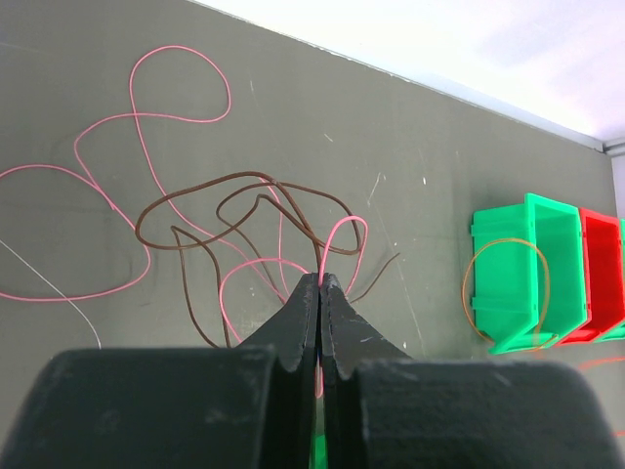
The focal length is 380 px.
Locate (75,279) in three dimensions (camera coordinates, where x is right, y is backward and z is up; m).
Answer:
(-0.161, -0.251, -0.030)

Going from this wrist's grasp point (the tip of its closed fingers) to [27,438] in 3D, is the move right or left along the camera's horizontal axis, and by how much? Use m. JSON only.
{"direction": "left", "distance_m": 0.024}

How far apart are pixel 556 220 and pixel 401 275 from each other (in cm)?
24.1

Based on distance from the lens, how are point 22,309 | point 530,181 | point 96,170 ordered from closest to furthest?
point 22,309 → point 96,170 → point 530,181

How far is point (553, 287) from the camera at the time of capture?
487 mm

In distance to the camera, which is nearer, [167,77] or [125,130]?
[125,130]

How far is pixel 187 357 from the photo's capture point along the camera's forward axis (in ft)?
0.11

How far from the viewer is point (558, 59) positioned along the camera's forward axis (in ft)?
1.55

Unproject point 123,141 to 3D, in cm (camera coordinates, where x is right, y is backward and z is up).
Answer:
(-14.2, -27.6, 6.8)

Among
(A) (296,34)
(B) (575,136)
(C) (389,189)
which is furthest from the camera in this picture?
(B) (575,136)

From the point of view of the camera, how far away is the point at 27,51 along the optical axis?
0.25 m

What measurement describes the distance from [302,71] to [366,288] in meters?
0.22

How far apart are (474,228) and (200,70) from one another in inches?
13.97

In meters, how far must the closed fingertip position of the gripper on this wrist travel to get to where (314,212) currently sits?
0.21

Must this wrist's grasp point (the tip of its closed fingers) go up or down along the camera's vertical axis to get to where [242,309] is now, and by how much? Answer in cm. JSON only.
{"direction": "down", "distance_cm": 4.1}

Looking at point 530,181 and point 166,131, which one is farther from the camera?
point 530,181

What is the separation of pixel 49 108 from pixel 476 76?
482mm

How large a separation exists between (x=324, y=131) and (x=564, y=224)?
0.34 meters

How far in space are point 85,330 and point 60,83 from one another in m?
0.17

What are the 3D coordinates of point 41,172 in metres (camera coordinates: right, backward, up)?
(-0.181, -0.248, 0.041)

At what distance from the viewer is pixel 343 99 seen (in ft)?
1.28

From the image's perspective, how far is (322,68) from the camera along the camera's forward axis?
38.1 centimetres

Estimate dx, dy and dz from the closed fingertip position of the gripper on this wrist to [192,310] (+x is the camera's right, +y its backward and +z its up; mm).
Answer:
(-96, -140, -38)

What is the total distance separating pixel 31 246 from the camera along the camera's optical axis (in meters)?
0.24

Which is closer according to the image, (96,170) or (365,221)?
(96,170)

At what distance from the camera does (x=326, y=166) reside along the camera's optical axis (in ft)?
1.22

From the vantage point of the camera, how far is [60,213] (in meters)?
0.25
